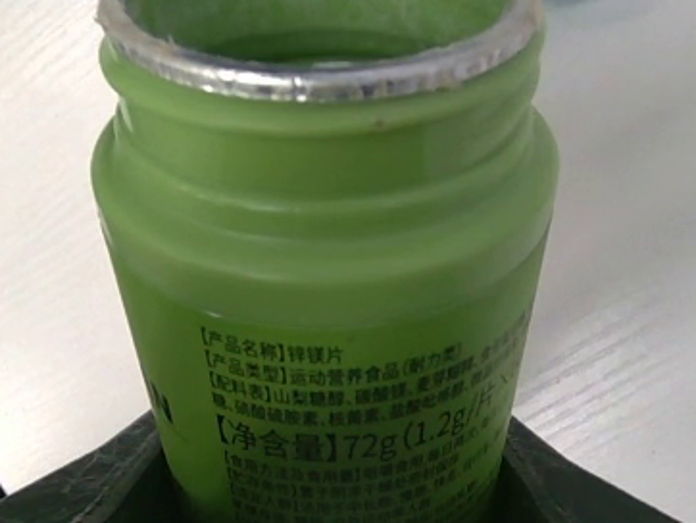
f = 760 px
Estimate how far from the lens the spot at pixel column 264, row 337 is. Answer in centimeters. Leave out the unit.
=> 6.8
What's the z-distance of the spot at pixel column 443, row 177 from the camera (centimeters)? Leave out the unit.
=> 6.5
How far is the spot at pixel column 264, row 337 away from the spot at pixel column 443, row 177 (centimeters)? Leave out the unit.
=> 2.1
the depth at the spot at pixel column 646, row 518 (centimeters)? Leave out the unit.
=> 8.4
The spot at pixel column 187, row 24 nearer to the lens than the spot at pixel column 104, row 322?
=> yes
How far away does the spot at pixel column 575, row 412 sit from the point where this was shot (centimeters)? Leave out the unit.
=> 22.6
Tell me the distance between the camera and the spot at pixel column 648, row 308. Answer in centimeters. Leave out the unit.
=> 21.8
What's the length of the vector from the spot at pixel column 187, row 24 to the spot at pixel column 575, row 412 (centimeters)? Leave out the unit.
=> 18.1
